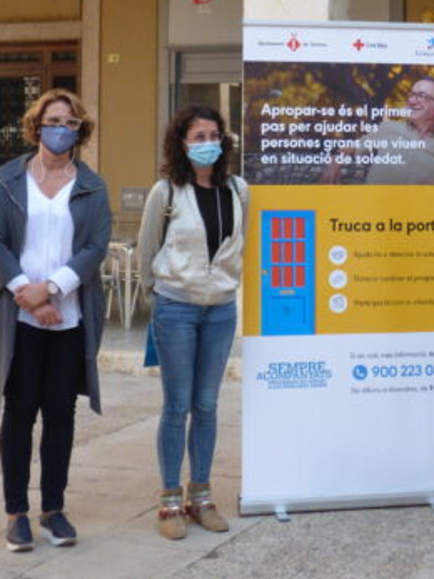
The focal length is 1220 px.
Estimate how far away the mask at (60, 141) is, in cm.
477.0
